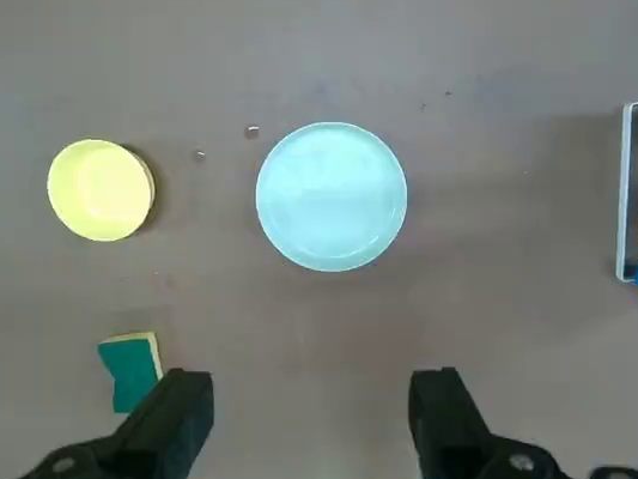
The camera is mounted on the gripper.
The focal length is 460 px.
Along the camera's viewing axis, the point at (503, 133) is 0.55 metres out.
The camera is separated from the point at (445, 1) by 0.52 metres.
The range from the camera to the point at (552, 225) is 0.58 metres.
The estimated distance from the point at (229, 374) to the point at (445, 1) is 0.55 metres.
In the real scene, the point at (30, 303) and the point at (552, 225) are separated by 0.69 metres, point to point.
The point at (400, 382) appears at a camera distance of 0.64 metres.
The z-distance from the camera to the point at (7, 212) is 0.61 metres.
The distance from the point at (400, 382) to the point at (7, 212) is 0.56 metres.
